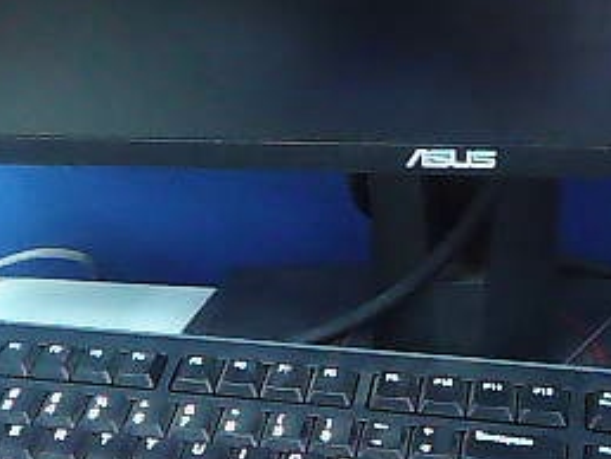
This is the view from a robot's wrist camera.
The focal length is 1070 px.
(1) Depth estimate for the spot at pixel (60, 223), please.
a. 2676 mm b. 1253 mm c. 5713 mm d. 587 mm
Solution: d.
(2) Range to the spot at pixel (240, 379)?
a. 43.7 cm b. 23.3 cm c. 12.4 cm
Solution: a.
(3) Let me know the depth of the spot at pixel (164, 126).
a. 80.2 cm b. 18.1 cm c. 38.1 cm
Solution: c.
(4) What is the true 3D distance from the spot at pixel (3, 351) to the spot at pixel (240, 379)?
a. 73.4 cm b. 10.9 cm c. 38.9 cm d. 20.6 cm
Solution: b.
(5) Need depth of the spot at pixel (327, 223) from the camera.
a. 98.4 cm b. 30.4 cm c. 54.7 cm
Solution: c.
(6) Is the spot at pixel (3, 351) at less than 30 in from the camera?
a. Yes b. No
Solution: a.
